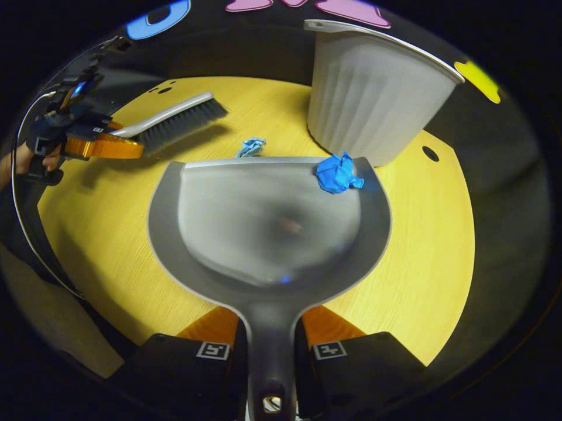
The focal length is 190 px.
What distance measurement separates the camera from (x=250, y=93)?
0.396 m

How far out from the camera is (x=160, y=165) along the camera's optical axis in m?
0.273

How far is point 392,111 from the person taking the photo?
6.26 inches

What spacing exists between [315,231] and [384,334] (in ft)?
0.391

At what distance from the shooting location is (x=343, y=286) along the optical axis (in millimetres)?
119

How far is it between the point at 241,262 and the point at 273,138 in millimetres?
250

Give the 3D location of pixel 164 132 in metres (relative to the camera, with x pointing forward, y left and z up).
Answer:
(0.203, 0.160, 0.126)

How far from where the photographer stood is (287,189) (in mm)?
183

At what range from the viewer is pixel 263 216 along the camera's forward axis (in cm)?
17.5

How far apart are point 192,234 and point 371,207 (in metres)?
0.173

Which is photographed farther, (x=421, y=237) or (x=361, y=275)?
(x=421, y=237)

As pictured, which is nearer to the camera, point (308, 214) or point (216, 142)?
point (308, 214)

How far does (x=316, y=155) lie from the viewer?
296mm

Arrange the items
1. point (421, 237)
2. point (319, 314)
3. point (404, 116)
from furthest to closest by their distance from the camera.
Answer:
1. point (421, 237)
2. point (404, 116)
3. point (319, 314)

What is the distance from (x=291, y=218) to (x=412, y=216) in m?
0.220

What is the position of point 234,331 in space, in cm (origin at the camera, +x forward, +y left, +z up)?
(8.3, 2.5, -7.8)

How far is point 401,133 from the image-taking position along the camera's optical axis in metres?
0.189

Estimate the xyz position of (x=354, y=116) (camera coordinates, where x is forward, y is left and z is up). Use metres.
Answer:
(0.198, -0.096, 0.137)

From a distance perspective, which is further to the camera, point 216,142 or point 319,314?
point 216,142

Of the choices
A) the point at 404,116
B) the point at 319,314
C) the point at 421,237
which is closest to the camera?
the point at 319,314

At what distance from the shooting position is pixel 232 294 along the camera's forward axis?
127 mm

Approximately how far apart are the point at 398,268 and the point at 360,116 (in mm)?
234
